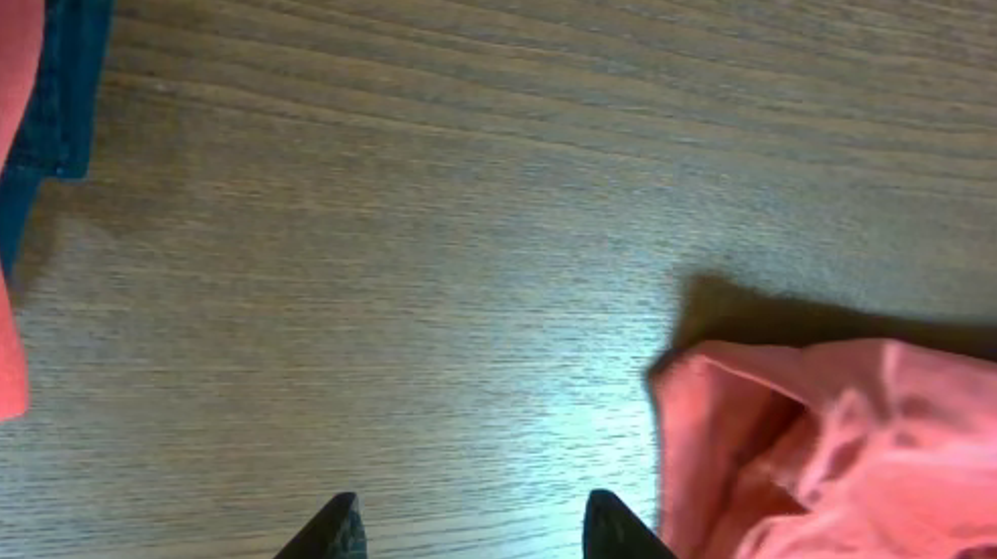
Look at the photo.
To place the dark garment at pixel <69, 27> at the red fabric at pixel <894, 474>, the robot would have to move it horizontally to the right in the image.
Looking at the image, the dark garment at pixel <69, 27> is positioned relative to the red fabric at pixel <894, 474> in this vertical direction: up.
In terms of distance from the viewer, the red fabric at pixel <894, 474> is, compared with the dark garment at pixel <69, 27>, farther.
